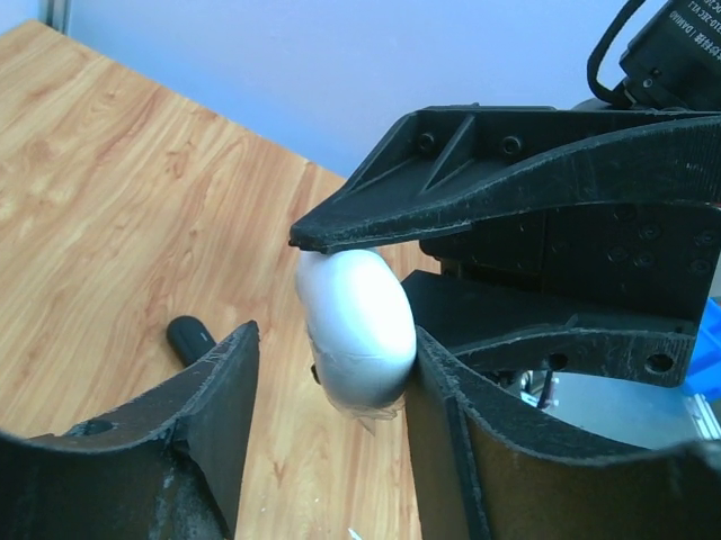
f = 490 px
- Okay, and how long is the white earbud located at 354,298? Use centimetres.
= 4.4
